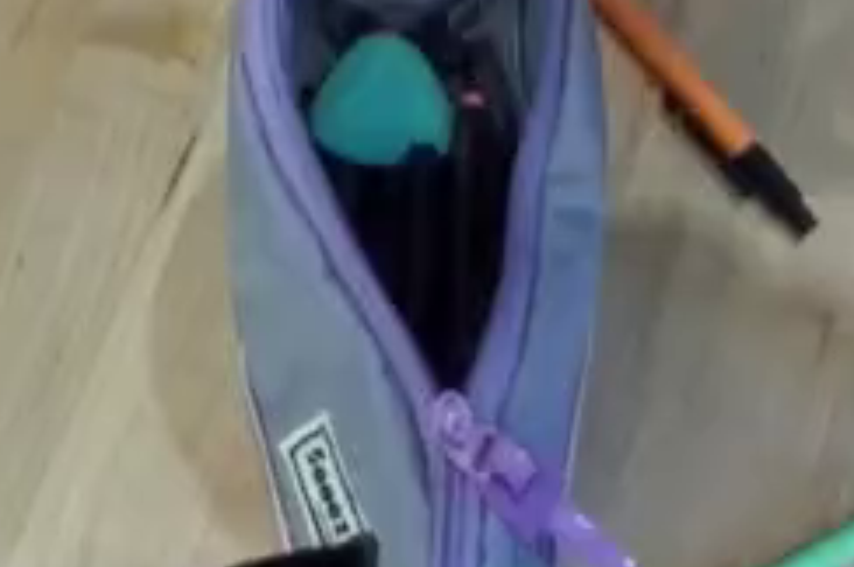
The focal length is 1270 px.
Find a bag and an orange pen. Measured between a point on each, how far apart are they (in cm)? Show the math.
Bag: pixel (449, 435), depth ≈ 29.7 cm
Orange pen: pixel (722, 131), depth ≈ 40.7 cm
Offset across the image ≈ 13.7 cm
Depth offset = 40.7 - 29.7 = 11.0 cm
Total distance = sqrt(offset across the image^2 + depth offset^2) = sqrt(13.7^2 + 11.0^2) = 17.6 cm
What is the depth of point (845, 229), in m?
0.412
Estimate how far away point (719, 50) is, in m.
0.425
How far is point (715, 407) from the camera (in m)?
0.395
